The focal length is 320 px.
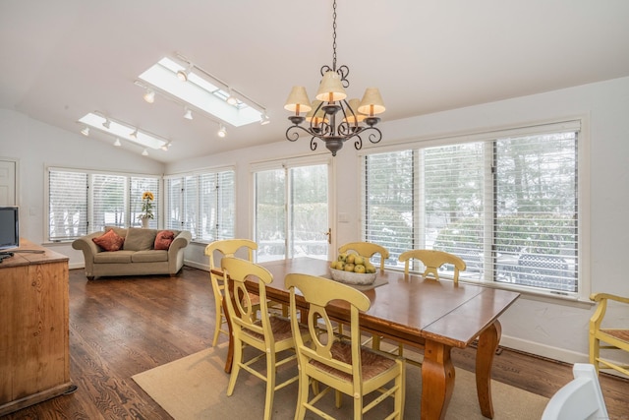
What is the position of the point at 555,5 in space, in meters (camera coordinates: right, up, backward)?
(1.48, 1.25, -1.97)

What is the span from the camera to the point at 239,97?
3834 millimetres

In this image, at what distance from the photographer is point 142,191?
7359mm

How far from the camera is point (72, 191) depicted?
6465 mm

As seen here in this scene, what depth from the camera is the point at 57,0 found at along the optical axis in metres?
2.68

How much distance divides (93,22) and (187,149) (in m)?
3.38

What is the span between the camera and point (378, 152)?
3.80 meters

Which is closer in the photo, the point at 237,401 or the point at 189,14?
the point at 237,401

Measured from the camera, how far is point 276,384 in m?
2.38

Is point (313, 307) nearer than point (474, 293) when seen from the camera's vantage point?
Yes

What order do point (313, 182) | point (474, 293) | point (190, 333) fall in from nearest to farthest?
1. point (474, 293)
2. point (190, 333)
3. point (313, 182)

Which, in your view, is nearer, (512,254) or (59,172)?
(512,254)

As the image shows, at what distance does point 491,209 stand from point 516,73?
1.17 m

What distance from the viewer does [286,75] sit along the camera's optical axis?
3189 millimetres

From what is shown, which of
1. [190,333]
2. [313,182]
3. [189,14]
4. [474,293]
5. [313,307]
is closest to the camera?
[313,307]

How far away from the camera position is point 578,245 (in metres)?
2.63

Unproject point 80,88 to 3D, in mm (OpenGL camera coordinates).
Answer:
(-3170, 1648, -4363)

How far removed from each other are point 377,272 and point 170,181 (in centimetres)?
632

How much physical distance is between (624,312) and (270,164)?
14.1ft

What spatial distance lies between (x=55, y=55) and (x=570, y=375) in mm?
5856

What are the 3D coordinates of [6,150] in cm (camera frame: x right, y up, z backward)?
(-531, 102, -556)

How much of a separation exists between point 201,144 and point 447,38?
456 cm

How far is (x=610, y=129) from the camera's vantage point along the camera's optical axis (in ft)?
8.18
